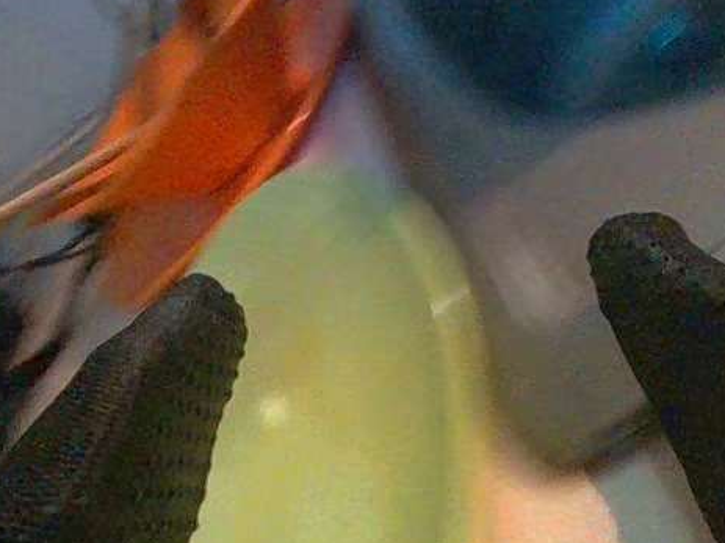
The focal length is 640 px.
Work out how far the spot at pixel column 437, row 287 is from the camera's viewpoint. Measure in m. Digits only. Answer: 0.162
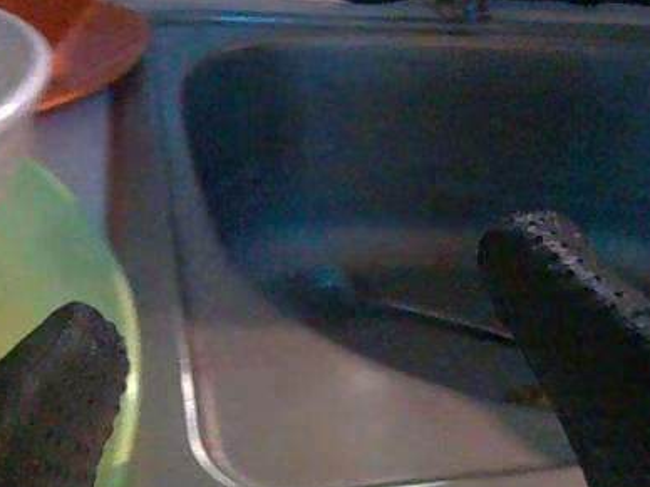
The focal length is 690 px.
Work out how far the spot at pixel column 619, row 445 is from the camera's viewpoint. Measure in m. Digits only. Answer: 0.075
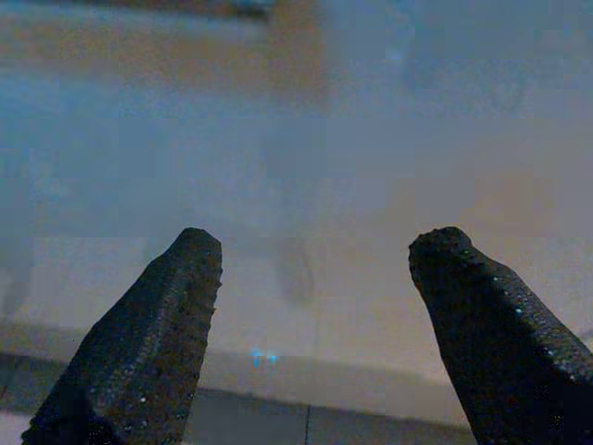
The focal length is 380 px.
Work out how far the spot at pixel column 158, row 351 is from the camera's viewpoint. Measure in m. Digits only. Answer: 0.061
